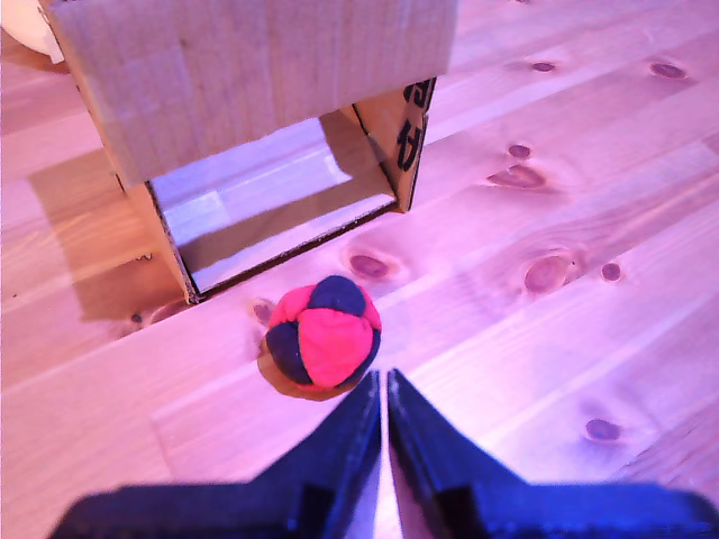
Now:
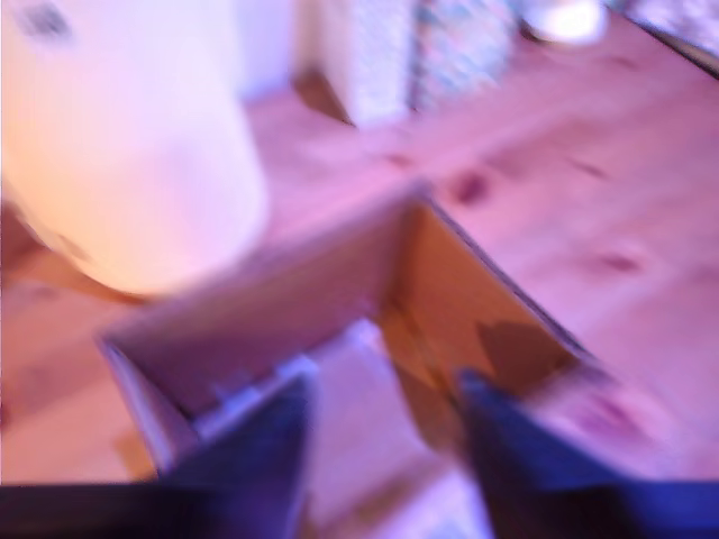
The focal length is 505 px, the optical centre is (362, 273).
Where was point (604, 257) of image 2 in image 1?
[549, 64]
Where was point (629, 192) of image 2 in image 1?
[577, 19]
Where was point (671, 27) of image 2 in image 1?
out of view
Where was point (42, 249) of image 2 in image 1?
out of view
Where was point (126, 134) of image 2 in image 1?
out of view
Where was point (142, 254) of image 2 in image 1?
out of view
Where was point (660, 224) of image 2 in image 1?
[604, 43]
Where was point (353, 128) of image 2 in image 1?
out of view
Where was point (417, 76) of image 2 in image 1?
out of view
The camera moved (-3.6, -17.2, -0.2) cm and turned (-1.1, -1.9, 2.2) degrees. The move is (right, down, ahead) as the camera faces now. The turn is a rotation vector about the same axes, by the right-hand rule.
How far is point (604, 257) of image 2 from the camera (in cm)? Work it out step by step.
Same point in image 1: (549, 64)
Lens distortion: small
Corrected for the turn = (549, 64) rotated by (1.1, 1.9, -2.2) degrees = (561, 42)
Disparity in y = 42 - 257 = -215 px
Pixels from centre = 42 - 273 = -231 px
Depth = (focal length * move down - pixels from centre * move ahead) / disparity = (505 * (-17.2) - (-231) * (-0.2)) / (-215) = (-8686 - 46.2) / (-215) = -8732.2 / (-215) = 40.6 cm
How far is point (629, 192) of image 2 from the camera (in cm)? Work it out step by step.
Same point in image 1: (577, 19)
Lens distortion: small
Corrected for the turn = (577, 19) rotated by (1.1, 1.9, -2.2) degrees = (589, -6)
Disparity in y = -6 - 192 = -198 px
Pixels from centre = -6 - 273 = -279 px
Depth = (focal length * move down - pixels from centre * move ahead) / disparity = (505 * (-17.2) - (-279) * (-0.2)) / (-198) = (-8686 - 55.8) / (-198) = -8741.8 / (-198) = 44.2 cm
